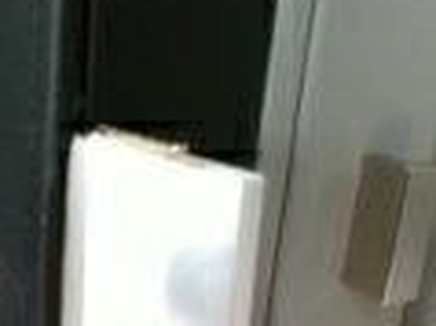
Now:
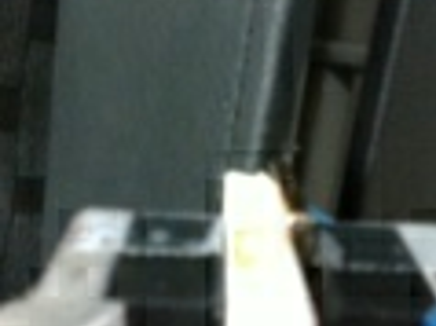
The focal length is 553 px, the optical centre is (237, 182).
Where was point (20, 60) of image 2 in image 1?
out of view
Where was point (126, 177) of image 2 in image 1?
out of view
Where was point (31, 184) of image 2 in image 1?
out of view
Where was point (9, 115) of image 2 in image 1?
out of view
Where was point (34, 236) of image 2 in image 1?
out of view
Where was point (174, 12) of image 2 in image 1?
out of view
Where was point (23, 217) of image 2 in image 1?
out of view
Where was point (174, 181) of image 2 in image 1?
out of view
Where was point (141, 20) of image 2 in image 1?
out of view
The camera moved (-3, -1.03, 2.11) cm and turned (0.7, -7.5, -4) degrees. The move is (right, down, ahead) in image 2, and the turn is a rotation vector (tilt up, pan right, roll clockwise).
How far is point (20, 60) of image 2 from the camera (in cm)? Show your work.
In image 1: out of view, so can't triangulate
Depth: about 33.9 cm
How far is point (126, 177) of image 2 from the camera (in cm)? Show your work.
In image 1: out of view, so can't triangulate
Depth: about 14.1 cm
